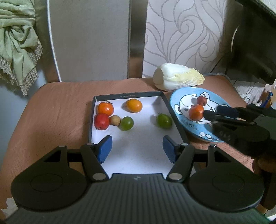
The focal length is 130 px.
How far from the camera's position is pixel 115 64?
443 mm

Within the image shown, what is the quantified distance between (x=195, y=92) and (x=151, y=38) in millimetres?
268

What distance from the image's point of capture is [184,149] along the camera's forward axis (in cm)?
9.1

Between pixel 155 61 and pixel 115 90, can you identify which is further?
pixel 155 61

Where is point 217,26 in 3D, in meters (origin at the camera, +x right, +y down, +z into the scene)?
(0.374, -0.389, 0.429)

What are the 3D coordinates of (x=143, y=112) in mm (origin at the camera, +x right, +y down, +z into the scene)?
(14, 8, 311)

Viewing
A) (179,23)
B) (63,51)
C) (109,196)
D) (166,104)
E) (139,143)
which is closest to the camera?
(109,196)

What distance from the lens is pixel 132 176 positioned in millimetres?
61

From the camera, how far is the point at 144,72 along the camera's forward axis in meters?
0.548

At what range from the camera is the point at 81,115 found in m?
0.293

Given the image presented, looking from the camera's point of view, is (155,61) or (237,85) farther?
(237,85)

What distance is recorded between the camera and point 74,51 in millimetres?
376

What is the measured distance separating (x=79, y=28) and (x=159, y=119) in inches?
14.60

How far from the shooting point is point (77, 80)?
45.2cm

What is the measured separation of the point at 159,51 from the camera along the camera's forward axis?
19.43 inches

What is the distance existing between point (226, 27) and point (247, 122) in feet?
1.973

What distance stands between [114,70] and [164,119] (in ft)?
0.953
